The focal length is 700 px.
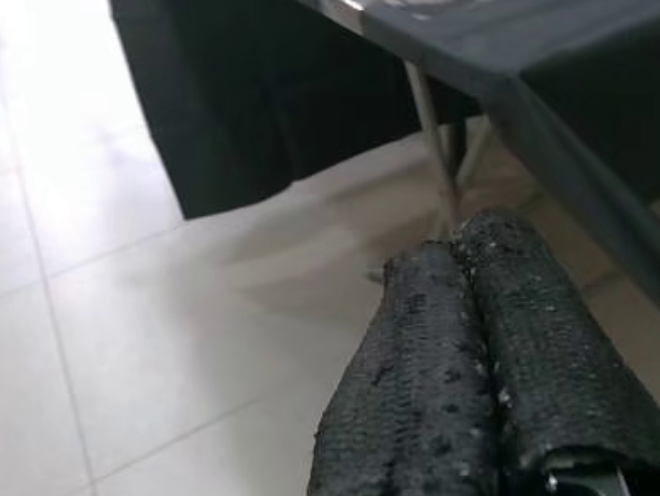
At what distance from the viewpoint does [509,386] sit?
6.3 cm

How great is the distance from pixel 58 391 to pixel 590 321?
119.9 centimetres

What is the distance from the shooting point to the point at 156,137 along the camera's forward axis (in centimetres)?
113.7

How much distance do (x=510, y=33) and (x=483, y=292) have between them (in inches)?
12.03

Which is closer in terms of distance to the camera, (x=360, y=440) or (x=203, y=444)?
(x=360, y=440)

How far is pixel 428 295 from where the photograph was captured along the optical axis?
0.077 m

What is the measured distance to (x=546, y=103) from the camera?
0.318m

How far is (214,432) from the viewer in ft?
3.440

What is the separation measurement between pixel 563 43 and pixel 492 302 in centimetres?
29.0

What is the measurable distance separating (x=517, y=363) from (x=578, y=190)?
0.845 feet

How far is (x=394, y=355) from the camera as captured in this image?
0.069m

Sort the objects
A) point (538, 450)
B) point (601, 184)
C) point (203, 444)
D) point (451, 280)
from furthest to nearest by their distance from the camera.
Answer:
point (203, 444) → point (601, 184) → point (451, 280) → point (538, 450)

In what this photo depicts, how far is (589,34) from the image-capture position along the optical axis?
33.1 centimetres

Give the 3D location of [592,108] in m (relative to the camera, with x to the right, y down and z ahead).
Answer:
(0.130, -0.069, 0.329)

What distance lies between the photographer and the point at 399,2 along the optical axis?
41.1cm

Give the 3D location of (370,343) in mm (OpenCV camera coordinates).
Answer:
(4, 10, 74)

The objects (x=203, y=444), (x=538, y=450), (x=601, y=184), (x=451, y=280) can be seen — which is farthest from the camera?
(x=203, y=444)

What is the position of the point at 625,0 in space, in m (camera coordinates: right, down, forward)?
(0.164, -0.138, 0.363)

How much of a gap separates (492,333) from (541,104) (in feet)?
0.855

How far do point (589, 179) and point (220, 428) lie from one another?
853mm

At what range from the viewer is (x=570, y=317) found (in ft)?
0.227

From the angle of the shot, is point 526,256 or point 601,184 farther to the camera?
point 601,184
